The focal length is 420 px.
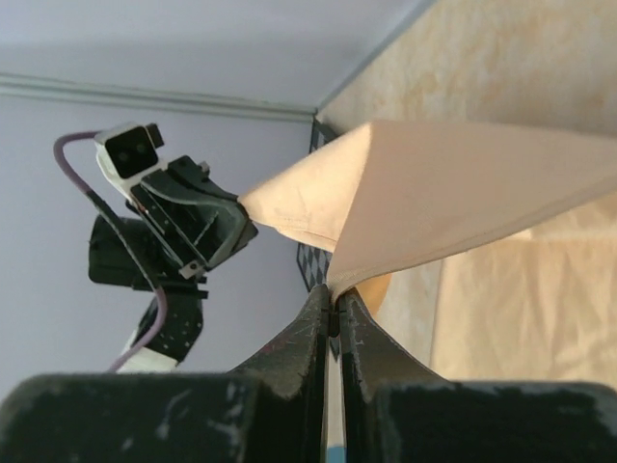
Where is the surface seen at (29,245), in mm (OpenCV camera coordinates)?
(-511, 26, 813)

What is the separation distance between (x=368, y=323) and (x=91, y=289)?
2.804 feet

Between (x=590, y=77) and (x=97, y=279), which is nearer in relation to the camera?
(x=590, y=77)

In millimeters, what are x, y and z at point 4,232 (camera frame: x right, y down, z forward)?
(-548, 3, 805)

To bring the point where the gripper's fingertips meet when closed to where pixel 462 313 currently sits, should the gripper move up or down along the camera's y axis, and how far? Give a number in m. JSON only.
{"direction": "down", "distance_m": 0.055}

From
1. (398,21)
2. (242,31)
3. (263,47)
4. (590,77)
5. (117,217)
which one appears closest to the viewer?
(590,77)

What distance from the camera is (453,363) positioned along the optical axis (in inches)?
15.25

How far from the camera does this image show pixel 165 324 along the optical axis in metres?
0.459

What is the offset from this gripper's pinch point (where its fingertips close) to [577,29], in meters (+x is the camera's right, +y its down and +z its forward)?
(0.165, -0.154, 0.106)

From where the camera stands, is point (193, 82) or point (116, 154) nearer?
point (116, 154)

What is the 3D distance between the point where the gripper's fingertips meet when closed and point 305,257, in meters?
0.713

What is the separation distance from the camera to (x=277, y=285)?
0.925m

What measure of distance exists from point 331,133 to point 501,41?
40.4 cm

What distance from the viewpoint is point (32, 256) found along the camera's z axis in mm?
814

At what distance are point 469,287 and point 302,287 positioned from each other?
59.8cm

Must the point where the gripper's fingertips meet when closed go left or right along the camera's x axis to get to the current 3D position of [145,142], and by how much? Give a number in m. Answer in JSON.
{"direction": "left", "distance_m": 0.164}

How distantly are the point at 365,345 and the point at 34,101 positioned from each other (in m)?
0.932

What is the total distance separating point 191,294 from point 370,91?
36.4 centimetres

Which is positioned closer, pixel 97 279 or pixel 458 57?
pixel 458 57

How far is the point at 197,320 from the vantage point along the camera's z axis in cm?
46.7

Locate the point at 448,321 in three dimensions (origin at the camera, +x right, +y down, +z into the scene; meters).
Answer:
(0.138, 0.089, 0.398)

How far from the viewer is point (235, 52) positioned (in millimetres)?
657

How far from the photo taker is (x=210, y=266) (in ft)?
1.258

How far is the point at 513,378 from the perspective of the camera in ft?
1.015

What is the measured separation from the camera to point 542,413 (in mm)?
30

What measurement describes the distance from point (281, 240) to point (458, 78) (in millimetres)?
606

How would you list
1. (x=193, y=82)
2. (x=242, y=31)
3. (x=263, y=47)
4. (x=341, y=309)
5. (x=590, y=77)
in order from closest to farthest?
(x=341, y=309), (x=590, y=77), (x=242, y=31), (x=263, y=47), (x=193, y=82)
